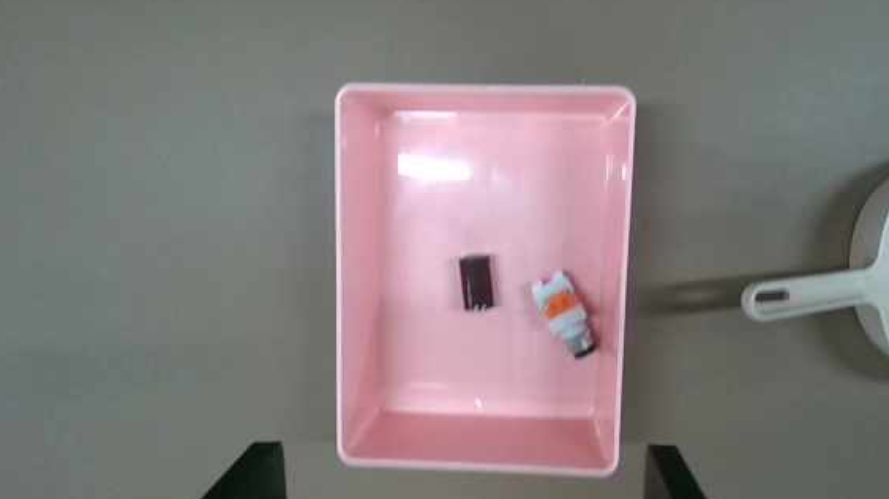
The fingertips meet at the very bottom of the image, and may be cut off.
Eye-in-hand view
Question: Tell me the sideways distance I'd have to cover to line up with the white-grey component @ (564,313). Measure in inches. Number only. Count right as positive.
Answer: 2.6

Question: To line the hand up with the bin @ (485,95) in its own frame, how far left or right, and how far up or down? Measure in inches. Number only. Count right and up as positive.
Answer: [-0.2, 6.2]

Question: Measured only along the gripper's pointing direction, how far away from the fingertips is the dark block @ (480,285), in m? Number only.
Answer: 0.429

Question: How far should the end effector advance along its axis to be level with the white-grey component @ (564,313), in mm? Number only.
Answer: 415

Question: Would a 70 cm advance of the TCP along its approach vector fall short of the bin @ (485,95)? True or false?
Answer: false

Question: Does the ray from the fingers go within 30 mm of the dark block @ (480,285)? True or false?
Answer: true

